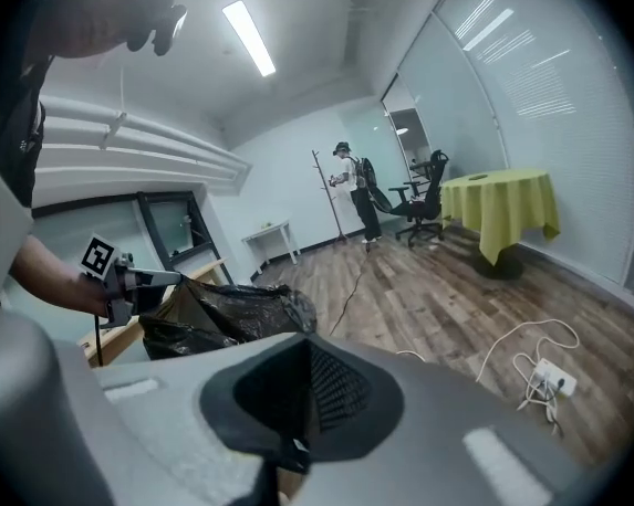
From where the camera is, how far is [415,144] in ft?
8.40

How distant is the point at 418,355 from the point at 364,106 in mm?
3790

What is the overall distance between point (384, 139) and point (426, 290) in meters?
2.87

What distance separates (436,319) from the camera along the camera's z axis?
90.1 centimetres

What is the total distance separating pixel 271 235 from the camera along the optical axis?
11.323ft

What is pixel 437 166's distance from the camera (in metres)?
1.54

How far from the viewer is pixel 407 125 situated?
2.47 meters

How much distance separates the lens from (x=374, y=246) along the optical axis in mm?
2439

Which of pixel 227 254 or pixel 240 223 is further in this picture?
pixel 240 223

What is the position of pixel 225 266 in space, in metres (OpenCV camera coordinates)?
(-1.553, 0.237, 2.584)

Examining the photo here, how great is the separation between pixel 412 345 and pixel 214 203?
2969 mm

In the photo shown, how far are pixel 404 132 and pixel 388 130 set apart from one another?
293 mm

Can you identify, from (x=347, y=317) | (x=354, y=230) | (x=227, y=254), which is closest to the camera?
(x=347, y=317)

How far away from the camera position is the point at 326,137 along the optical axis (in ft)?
8.99

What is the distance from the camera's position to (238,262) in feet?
8.50

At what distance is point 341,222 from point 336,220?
21.4 cm

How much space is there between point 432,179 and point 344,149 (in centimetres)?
133.2

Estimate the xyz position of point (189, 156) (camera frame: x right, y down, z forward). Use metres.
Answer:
(-1.588, -1.229, 1.592)

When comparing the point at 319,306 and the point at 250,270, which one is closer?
the point at 319,306

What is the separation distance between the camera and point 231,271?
8.533ft

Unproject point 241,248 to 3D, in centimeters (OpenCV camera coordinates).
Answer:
(-133.9, -8.8, 279.6)

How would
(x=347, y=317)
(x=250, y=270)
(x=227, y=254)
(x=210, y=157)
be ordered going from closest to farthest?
(x=347, y=317) < (x=210, y=157) < (x=227, y=254) < (x=250, y=270)

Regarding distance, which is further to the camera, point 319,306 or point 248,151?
point 248,151
